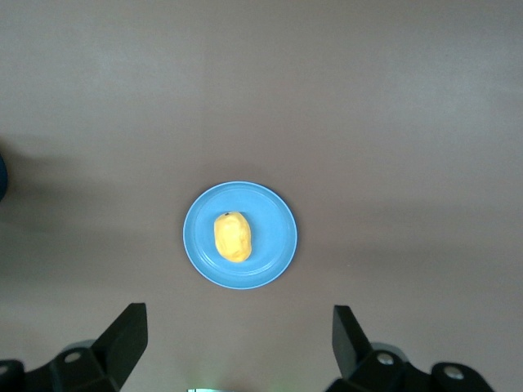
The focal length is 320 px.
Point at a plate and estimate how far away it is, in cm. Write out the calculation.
Pixel: (267, 214)
Endpoints: (183, 235), (297, 235)
Apparent size = 297 - 183 = 114 px
Actual size ≈ 20.0 cm
Distance from the camera = focal length · actual size / apparent size = 320 · 20.0 / 114 = 56.1 cm
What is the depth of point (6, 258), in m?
0.59
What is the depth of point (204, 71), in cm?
51.3
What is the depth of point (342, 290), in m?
0.59
